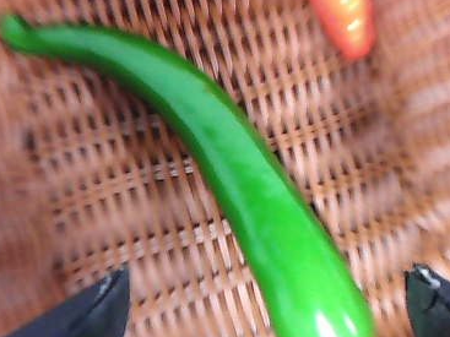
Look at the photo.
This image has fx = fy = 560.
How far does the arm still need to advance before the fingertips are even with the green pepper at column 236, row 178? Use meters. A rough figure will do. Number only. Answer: 0.05
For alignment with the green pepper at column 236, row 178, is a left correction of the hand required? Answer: Yes.
